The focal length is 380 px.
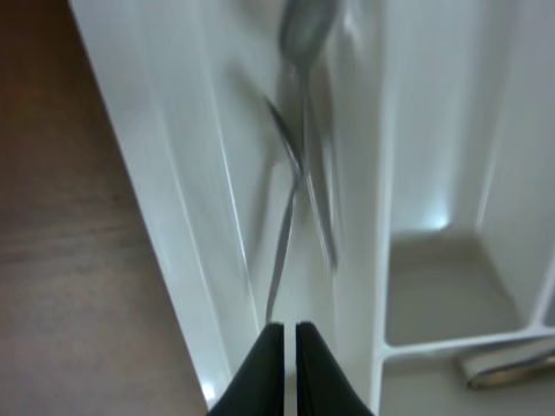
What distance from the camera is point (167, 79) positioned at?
138 millimetres

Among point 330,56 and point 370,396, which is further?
point 370,396

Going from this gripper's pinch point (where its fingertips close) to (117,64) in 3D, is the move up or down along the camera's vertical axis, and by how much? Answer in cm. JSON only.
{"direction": "up", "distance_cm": 7.9}

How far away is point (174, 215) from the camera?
0.148 metres

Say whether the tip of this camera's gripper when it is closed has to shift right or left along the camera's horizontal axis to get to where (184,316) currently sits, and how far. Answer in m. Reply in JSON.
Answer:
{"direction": "left", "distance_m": 0.046}

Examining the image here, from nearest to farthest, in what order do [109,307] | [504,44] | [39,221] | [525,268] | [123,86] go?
1. [123,86]
2. [504,44]
3. [525,268]
4. [39,221]
5. [109,307]

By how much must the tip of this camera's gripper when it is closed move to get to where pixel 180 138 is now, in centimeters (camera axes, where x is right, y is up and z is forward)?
(-4.1, 6.1, 5.4)

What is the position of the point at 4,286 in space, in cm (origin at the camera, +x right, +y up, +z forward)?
(-15.7, -4.5, 22.0)

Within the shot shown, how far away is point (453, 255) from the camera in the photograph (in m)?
0.216

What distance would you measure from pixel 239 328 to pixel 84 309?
0.095m

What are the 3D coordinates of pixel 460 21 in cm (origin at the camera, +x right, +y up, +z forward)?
(7.7, 7.9, 15.4)

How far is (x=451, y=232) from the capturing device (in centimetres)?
20.9

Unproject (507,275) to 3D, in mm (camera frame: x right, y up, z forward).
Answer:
(121, -36, 191)

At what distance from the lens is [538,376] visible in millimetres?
255

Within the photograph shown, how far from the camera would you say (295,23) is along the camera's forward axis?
15.3cm

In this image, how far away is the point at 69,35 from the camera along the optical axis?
15.6 centimetres

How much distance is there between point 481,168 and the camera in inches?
7.37

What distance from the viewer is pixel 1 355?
249mm

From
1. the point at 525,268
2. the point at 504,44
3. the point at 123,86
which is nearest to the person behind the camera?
the point at 123,86

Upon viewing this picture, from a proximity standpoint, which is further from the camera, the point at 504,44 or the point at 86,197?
the point at 86,197

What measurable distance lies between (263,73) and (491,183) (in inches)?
4.99

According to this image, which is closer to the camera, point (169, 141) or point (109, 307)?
point (169, 141)

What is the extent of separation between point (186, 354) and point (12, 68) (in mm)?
190

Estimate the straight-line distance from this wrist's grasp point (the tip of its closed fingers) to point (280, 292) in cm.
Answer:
13.6

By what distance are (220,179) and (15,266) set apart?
128mm

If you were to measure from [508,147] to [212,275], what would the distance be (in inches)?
6.00

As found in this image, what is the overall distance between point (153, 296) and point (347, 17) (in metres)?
0.183
